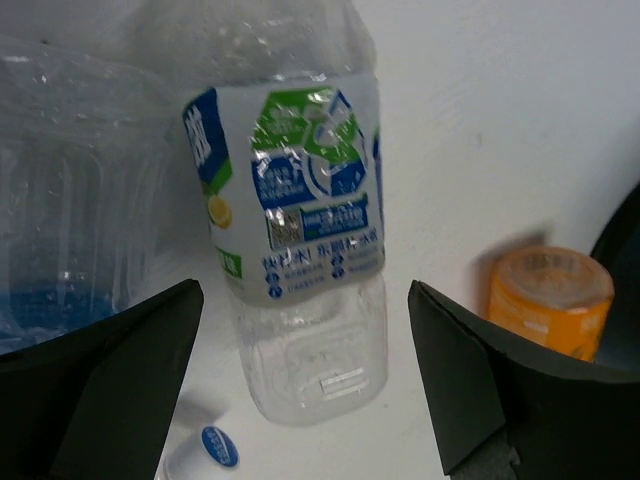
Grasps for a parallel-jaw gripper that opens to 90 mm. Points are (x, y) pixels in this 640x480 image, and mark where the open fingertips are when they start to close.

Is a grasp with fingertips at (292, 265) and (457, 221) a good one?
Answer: No

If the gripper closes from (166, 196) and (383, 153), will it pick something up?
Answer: Yes

